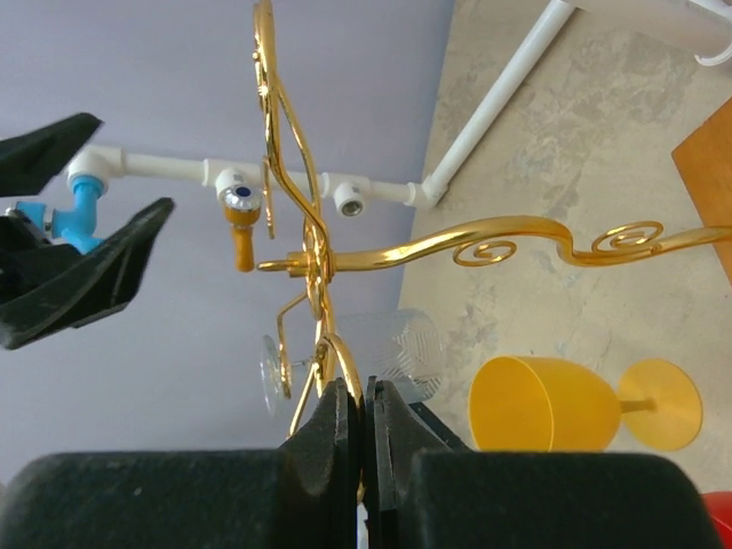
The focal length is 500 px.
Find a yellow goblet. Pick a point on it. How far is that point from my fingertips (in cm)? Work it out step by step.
Where the fingertips would meet: at (365, 369), depth: about 14.8 cm
Yellow goblet: at (556, 414), depth: about 30.7 cm
Ahead = object depth - fingertip depth = 30.7 - 14.8 = 15.9 cm
Right of the fingertips: about 11.6 cm
Down from the fingertips: about 5.7 cm
Straight-line distance = sqrt(ahead^2 + right^2 + down^2) = sqrt(15.9^2 + 11.6^2 + 5.7^2) = 20.5 cm
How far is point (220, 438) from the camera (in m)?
0.793
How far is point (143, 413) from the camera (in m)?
0.733
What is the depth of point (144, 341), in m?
0.702
